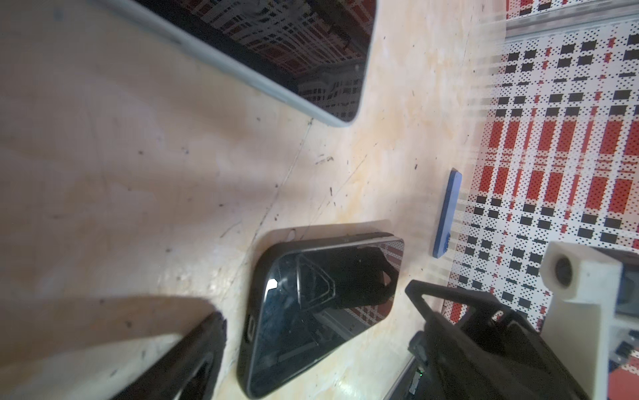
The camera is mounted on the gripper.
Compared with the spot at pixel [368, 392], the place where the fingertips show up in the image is higher.
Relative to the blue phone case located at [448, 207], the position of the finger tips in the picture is lower.
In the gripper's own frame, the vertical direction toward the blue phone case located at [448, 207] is down.
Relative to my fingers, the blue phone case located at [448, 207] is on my right.
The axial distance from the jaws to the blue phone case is 27.2cm.
